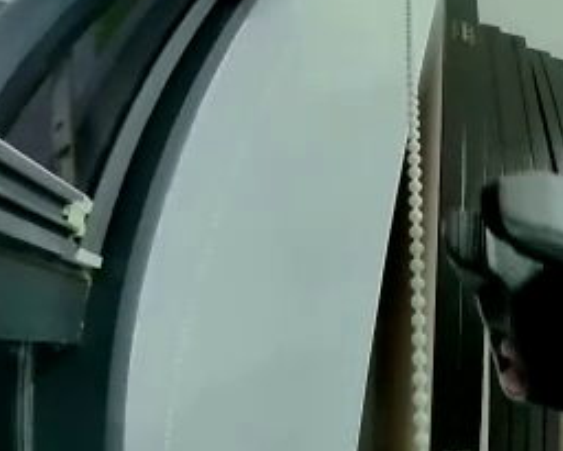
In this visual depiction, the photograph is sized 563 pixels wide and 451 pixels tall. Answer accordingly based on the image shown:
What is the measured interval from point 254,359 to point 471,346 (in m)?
0.242

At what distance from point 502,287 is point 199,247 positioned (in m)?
0.303

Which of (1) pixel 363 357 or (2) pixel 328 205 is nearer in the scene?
(1) pixel 363 357

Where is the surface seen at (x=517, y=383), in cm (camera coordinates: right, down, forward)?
(10.6, 6.8, 11.3)

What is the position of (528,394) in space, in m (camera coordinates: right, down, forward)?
(0.111, 0.073, 0.109)

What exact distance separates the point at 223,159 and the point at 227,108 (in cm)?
7.1

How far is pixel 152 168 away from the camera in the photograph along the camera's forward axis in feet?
1.243

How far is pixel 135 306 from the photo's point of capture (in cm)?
35.2

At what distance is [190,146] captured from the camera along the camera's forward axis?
0.419 m

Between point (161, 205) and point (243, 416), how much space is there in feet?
0.775

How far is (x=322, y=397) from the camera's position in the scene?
0.936ft

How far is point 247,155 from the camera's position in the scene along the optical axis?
1.308ft

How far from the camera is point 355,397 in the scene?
0.278 m

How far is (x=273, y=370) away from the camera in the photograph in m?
0.305

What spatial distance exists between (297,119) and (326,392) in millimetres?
299

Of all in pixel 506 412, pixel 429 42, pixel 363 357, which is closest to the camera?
pixel 363 357

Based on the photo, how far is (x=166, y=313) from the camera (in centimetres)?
34.9

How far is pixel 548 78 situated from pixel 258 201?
68.9cm

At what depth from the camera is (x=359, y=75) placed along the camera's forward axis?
0.419 meters

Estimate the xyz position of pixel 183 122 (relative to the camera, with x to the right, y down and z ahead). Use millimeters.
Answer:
(-111, -117, 411)

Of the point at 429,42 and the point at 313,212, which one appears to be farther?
the point at 429,42

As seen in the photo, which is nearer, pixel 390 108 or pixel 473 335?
pixel 473 335

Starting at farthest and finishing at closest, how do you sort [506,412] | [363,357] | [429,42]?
[429,42]
[506,412]
[363,357]
